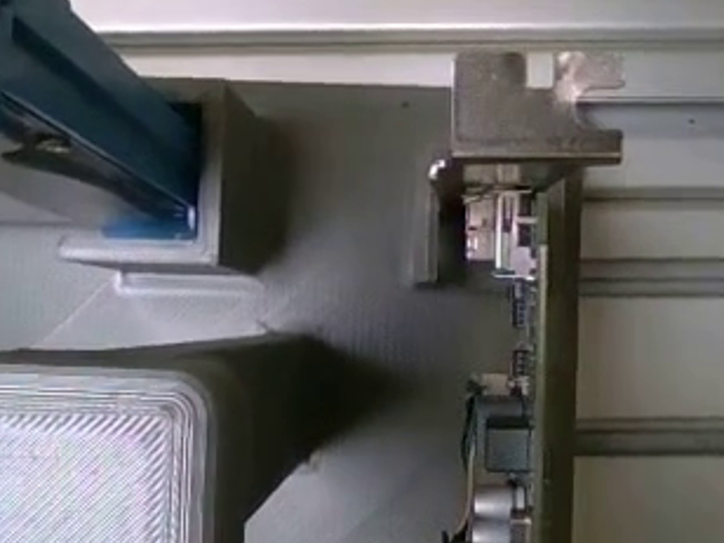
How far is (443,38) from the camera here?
0.758ft

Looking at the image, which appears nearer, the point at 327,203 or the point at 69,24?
the point at 69,24

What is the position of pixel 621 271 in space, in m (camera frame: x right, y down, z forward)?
(0.064, 0.000, 0.224)

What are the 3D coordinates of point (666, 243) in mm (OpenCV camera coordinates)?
(75, -7, 223)

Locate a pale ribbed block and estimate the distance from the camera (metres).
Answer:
(69,511), 0.083 metres

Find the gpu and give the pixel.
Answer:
(541,405)

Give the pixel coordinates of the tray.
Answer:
(351, 313)

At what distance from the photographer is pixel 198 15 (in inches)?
9.32

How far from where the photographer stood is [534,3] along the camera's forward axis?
0.753 feet

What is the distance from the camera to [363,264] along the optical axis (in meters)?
0.224

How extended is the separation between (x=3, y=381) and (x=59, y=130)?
54mm

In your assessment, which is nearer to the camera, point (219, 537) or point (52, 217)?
point (219, 537)

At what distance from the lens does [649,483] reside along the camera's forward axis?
22.0 centimetres

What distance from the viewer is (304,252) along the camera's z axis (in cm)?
22.5

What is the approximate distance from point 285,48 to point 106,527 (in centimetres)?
17.1

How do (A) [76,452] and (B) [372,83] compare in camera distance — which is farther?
(B) [372,83]

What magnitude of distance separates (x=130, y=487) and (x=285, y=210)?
0.147m

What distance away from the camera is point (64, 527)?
0.083 metres

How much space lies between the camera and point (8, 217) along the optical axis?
0.216 m

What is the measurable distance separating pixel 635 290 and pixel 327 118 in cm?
8.6
